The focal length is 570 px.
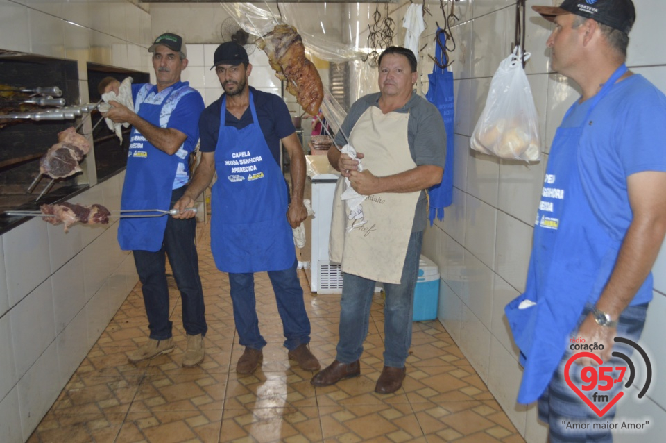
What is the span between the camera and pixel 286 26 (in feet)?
9.78

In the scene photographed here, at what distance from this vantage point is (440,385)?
317 cm

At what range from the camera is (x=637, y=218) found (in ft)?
4.94

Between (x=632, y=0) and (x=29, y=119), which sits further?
(x=29, y=119)

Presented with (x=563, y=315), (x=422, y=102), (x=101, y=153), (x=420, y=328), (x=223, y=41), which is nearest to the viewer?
(x=563, y=315)

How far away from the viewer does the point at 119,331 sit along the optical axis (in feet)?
12.9

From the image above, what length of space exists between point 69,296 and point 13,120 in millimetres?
998

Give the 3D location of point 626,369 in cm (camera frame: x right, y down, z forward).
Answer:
(92, 47, 181)

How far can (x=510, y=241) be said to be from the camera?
2.78m

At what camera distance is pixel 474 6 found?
3.28m

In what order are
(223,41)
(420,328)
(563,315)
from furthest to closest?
(223,41)
(420,328)
(563,315)

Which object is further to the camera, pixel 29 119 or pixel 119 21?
pixel 119 21

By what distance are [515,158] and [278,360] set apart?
188 centimetres

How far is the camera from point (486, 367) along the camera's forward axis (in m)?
3.16

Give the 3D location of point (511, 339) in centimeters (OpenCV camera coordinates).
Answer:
(87, 58, 280)

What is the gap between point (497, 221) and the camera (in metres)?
2.94

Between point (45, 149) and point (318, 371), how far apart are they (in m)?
2.06

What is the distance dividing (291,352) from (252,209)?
3.00 ft

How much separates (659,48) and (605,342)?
35.5 inches

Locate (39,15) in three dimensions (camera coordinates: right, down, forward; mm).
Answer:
(-1553, -1090, 3043)

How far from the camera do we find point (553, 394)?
1.80m

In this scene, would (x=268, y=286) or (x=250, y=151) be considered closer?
(x=250, y=151)

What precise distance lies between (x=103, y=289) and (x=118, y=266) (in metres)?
0.47
